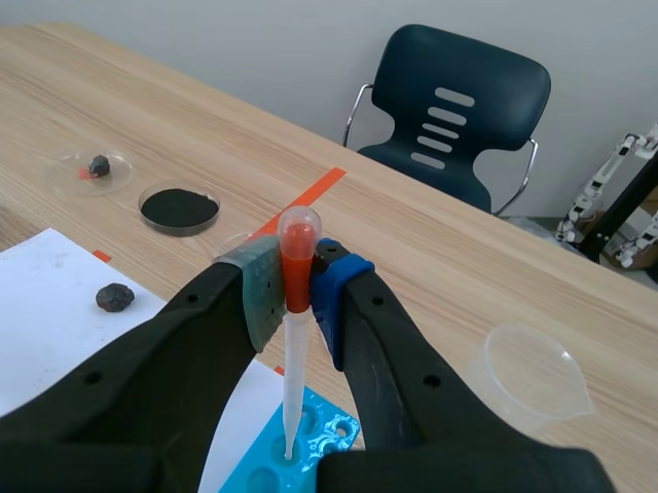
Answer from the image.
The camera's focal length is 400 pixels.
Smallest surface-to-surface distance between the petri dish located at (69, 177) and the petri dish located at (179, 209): 31 mm
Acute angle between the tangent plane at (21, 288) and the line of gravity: 89°
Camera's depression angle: 43°
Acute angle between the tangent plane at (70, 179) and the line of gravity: 90°
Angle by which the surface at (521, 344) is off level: 62°
